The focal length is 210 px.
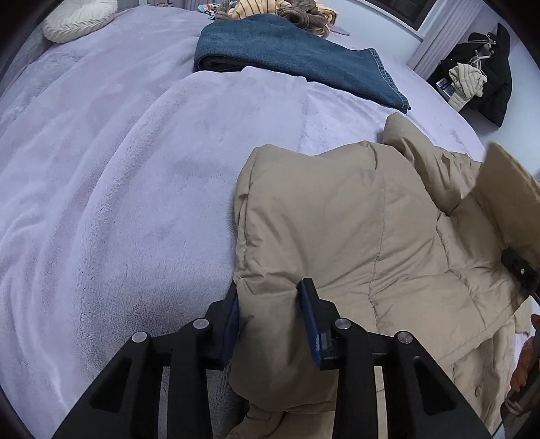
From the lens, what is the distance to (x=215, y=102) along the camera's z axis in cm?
18.7

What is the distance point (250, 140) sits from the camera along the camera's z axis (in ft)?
0.59

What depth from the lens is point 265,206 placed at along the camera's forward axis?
0.383ft

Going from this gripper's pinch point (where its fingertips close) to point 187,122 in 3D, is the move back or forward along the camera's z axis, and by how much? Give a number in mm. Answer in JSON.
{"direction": "forward", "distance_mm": 34}

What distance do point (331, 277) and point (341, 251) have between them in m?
0.02

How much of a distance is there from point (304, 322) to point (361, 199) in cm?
9.2

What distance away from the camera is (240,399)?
9.3 centimetres

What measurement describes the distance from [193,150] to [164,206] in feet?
0.19

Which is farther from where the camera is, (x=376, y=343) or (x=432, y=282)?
(x=432, y=282)

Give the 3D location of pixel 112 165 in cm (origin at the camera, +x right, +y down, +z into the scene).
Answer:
(-12.0, -4.9, 11.9)

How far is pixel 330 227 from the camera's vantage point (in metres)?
0.12

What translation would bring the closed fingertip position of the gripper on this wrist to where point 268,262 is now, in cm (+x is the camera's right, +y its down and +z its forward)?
(-0.1, -1.8, -2.3)

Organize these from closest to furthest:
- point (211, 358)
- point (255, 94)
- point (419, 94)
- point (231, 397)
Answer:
point (211, 358) → point (231, 397) → point (255, 94) → point (419, 94)

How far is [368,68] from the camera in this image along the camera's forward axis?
329 millimetres

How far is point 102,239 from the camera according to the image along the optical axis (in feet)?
0.33

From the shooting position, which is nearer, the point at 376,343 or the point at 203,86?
the point at 376,343

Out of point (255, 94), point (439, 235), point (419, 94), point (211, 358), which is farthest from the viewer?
point (419, 94)

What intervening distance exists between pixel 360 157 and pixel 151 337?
0.660 feet

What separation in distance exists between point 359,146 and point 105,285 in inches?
9.40

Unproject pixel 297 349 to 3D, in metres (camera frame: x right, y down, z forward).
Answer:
(0.014, 0.061, 0.093)

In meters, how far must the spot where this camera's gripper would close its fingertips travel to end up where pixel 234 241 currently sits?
0.04

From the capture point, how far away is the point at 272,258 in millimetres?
108

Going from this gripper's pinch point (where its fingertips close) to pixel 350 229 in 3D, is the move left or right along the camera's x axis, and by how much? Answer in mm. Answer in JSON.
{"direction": "right", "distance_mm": 52}

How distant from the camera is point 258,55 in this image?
24.2 cm

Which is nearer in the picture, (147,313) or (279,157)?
(147,313)

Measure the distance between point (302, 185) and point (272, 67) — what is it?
0.834 feet

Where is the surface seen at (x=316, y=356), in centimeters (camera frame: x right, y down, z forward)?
(1.7, 4.7, 6.6)
